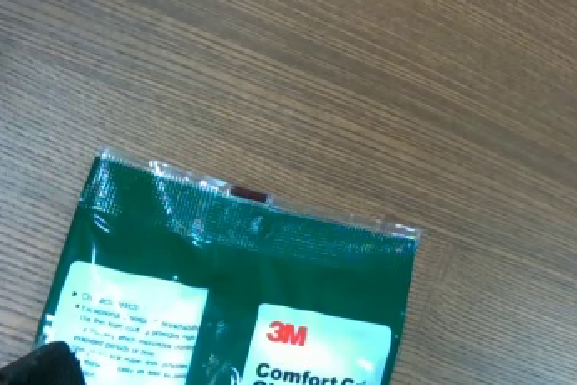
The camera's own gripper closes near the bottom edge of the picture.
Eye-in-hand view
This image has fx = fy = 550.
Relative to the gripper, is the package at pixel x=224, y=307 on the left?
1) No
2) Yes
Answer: 2
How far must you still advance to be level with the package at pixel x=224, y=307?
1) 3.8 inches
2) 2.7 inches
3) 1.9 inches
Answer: 1
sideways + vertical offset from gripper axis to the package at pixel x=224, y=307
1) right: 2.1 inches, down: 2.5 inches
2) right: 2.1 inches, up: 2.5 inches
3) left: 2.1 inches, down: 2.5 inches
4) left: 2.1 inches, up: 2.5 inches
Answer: 3
